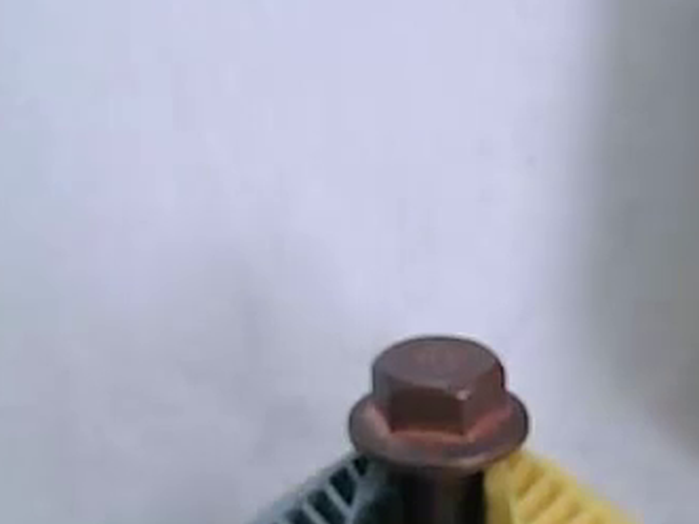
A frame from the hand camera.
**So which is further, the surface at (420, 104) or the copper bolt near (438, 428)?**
The surface at (420, 104) lies farther out.

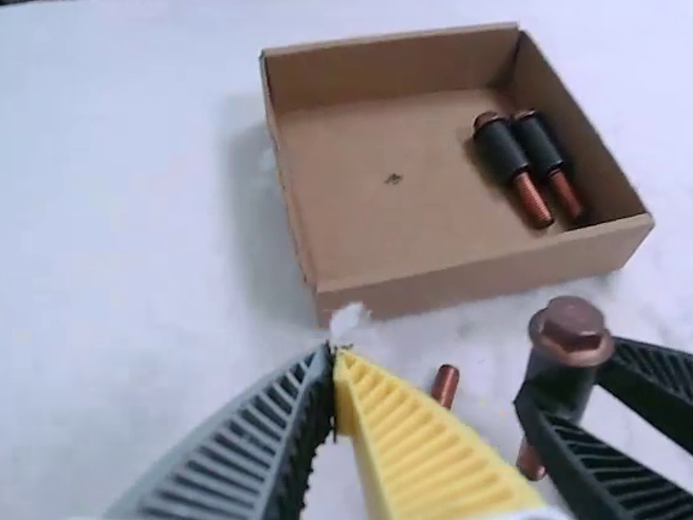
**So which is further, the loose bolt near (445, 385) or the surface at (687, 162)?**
The surface at (687, 162) lies farther out.

